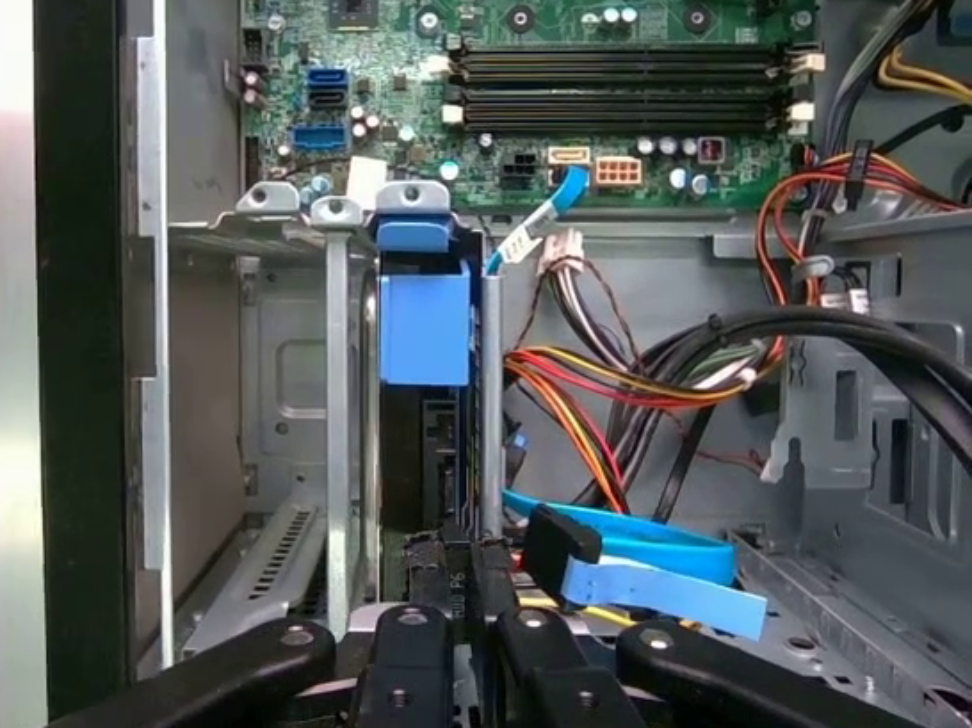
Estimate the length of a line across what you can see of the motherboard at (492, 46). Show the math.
True size ~ 23.9 cm
Edge pixels: (243, 46), (807, 46)
Size in pixels = 807 - 243 = 564 px
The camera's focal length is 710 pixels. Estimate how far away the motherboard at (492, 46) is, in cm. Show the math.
Depth = focal length * true size / size in pixels = 710 * 23.9 / 564 = 30.1 cm
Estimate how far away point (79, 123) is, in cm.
15.4
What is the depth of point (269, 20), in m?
0.309
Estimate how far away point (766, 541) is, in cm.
32.1
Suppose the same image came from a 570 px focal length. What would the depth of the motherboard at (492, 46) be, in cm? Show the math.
Depth = focal length * true size / size in pixels = 570 * 23.9 / 564 = 24.2 cm
